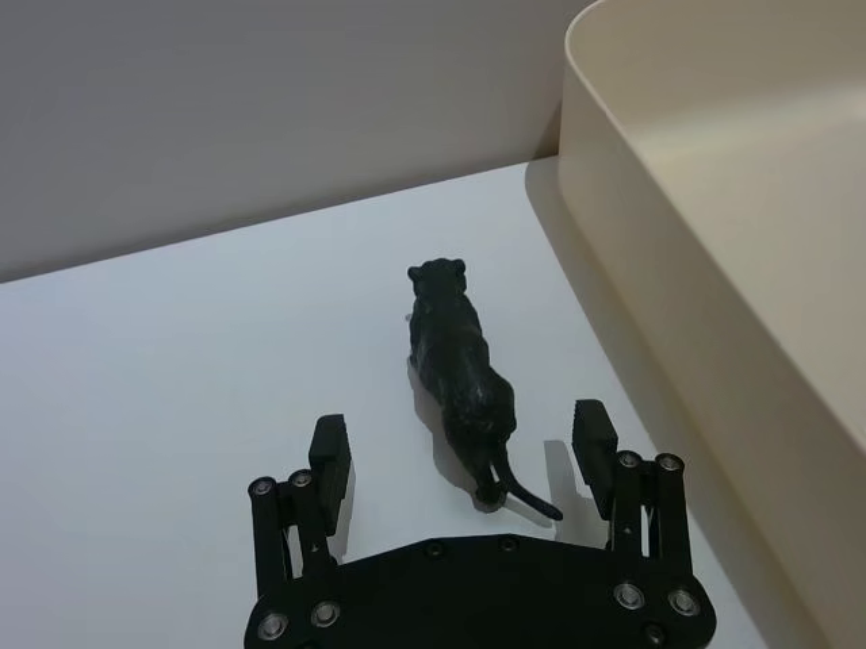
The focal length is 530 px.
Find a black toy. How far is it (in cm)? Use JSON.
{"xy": [453, 357], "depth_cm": 17.3}
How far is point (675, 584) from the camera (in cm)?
11.8
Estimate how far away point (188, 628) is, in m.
0.167
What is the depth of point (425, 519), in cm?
18.6
